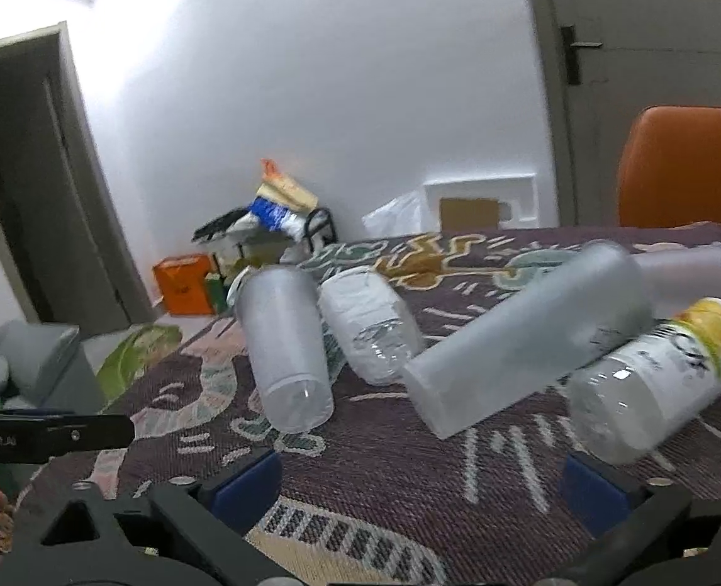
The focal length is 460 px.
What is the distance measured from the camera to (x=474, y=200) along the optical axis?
1.767 meters

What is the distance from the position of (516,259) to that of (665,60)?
139.2cm

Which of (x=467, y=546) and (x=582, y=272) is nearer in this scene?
(x=467, y=546)

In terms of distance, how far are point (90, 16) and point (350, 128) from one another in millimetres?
1937

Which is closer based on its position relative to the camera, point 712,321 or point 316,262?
point 712,321

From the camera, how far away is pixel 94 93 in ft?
7.580

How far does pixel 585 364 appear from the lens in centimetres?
30.1

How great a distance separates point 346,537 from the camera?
0.242 metres

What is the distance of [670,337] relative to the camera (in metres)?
0.229

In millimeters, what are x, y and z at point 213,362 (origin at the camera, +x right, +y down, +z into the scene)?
(-154, 69, 469)

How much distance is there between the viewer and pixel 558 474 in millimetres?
240

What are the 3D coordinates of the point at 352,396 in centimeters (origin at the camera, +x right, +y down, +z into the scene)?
(-0.7, 8.2, 36.6)

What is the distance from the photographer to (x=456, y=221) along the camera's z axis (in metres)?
1.822

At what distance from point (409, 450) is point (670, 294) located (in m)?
0.228

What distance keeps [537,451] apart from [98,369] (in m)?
2.682

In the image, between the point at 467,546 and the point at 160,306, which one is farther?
the point at 160,306

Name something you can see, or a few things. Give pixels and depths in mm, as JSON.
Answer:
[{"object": "white-wrapped bottle", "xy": [368, 326], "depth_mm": 345}, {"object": "yellow-capped bottle", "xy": [657, 380], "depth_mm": 210}]

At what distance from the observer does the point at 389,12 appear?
160.0 cm
